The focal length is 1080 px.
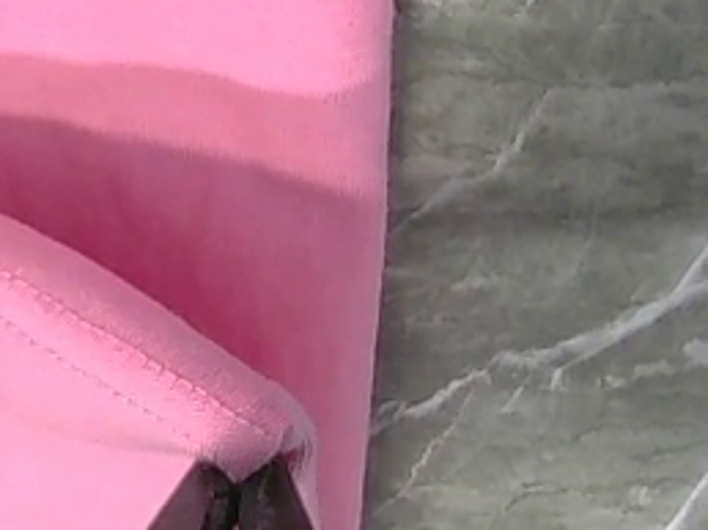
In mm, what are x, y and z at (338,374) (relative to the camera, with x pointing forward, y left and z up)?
(186, 3, -19)

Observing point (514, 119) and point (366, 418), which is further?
point (366, 418)

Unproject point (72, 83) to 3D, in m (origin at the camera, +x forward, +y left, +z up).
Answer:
(0.170, 0.045, 0.029)

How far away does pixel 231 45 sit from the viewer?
15.9 centimetres

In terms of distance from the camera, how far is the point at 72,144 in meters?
0.176

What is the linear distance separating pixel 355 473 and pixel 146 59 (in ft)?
0.273

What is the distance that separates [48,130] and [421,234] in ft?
0.207

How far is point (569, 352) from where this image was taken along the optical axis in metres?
0.181

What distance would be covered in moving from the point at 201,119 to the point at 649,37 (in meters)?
0.066

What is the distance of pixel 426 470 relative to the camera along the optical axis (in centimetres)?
20.3

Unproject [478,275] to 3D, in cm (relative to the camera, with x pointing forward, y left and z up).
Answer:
(17.6, -2.0, -0.2)

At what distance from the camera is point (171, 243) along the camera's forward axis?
18.2 cm

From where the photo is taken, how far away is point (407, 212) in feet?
0.565

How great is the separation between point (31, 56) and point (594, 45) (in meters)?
0.085

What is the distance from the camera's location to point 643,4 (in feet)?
0.482

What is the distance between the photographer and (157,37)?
161 mm

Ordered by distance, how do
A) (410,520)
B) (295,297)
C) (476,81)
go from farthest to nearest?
1. (410,520)
2. (295,297)
3. (476,81)

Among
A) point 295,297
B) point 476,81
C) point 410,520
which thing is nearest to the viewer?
point 476,81

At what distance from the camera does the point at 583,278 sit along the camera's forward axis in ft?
0.566

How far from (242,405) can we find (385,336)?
56mm

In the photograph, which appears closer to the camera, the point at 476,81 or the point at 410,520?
the point at 476,81
